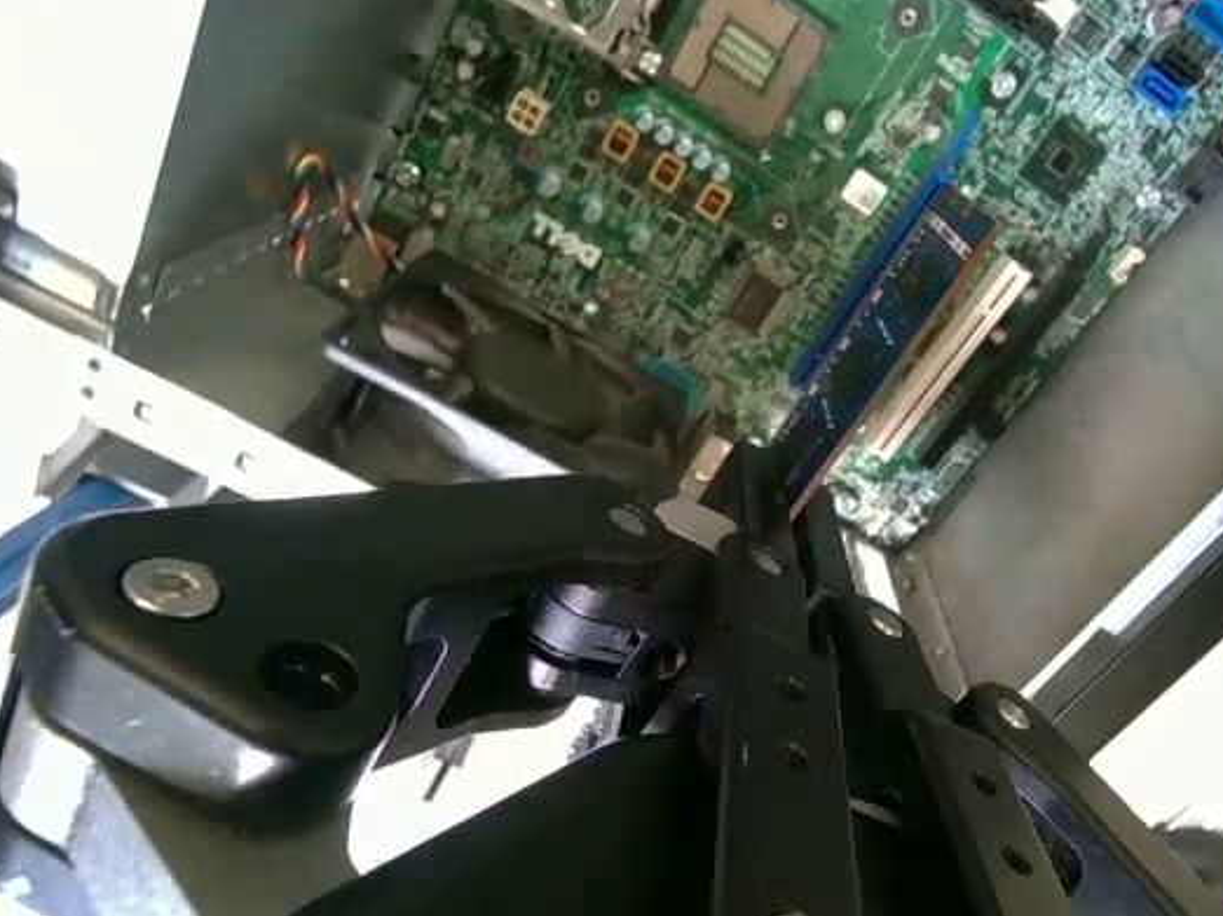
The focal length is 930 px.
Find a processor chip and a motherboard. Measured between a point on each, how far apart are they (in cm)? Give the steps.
Processor chip: pixel (750, 48), depth ≈ 30.1 cm
Motherboard: pixel (844, 202), depth ≈ 32.6 cm
Difference across the image ≈ 5.4 cm
Depth difference = 32.6 - 30.1 = 2.5 cm
Distance = √(difference across the image² + depth difference²) = √(5.4² + 2.5²) = 6.0 cm
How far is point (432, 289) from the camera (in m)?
0.261
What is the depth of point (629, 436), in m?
0.258
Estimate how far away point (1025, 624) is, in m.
0.303
